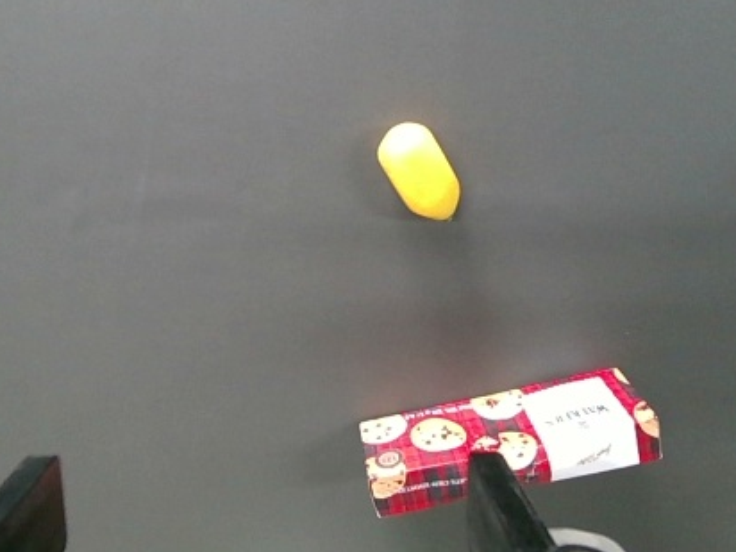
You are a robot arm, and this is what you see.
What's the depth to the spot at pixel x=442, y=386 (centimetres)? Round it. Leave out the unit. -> 64
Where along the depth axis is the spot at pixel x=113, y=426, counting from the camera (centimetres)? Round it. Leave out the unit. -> 63
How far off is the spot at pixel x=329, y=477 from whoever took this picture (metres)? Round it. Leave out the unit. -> 0.66
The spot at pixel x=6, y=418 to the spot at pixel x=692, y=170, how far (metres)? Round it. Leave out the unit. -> 0.64
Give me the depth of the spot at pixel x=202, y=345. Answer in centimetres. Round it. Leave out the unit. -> 61
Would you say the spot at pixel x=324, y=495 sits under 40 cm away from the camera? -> No
